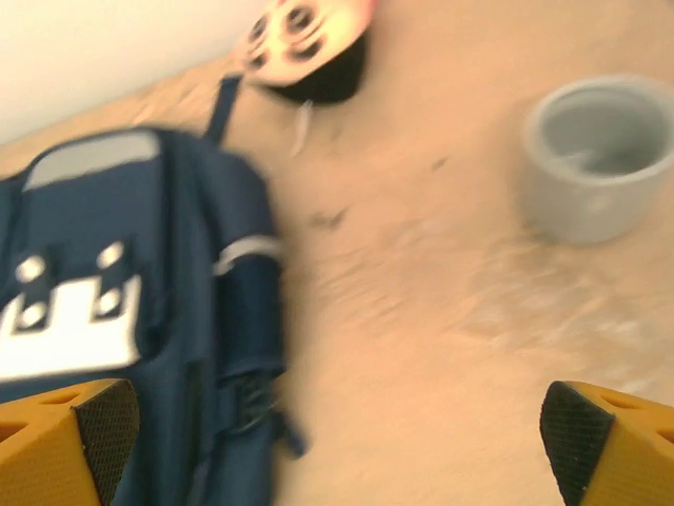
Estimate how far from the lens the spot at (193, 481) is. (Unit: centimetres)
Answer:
23.8
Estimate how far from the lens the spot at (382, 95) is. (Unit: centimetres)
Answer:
38.0
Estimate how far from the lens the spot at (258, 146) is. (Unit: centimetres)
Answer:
39.8
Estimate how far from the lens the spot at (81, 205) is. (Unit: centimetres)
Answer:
32.0
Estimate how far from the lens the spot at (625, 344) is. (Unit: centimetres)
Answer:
23.7
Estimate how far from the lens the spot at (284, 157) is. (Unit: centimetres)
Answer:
38.1
